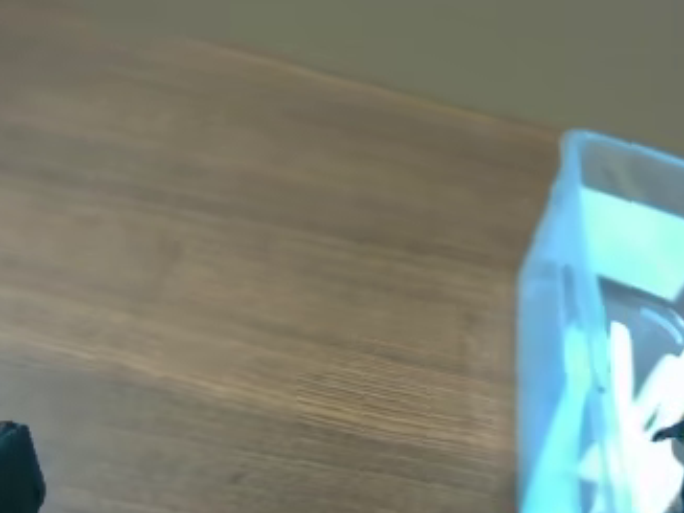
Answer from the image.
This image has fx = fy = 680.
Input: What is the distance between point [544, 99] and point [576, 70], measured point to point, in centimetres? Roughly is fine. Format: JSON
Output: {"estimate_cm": 4}
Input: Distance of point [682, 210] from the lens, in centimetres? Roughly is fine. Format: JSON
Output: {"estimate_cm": 39}
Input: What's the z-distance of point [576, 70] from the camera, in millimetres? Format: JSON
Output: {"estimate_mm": 576}
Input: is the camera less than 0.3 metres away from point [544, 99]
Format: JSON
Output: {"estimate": false}
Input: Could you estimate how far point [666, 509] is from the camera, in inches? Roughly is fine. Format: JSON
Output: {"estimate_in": 12}
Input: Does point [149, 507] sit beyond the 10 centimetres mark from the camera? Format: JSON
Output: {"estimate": true}
